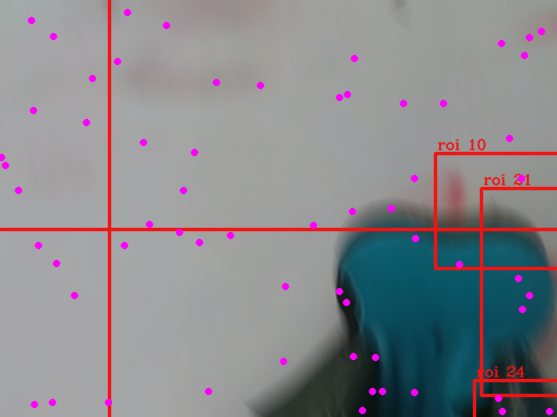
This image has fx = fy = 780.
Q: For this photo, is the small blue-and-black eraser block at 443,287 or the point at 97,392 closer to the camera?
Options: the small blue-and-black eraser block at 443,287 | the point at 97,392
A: the small blue-and-black eraser block at 443,287
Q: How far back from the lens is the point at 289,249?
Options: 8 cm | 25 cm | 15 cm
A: 15 cm
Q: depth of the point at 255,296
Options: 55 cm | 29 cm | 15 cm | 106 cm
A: 15 cm
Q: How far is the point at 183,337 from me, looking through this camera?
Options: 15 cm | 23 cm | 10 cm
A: 15 cm
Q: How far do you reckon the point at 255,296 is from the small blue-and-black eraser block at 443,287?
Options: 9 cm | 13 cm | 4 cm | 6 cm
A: 4 cm
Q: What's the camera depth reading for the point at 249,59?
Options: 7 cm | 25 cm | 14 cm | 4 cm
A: 14 cm
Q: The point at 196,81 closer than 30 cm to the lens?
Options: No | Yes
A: Yes
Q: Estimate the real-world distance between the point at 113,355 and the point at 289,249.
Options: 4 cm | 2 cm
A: 4 cm
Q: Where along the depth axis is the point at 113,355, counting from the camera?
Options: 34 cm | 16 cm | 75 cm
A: 16 cm
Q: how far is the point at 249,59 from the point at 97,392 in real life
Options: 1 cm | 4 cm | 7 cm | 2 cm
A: 7 cm
